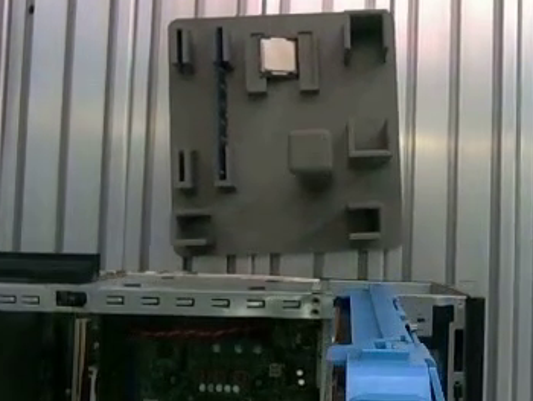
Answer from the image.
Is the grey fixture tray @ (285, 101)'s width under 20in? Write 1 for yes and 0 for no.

1

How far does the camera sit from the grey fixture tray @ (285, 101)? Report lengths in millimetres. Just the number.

549

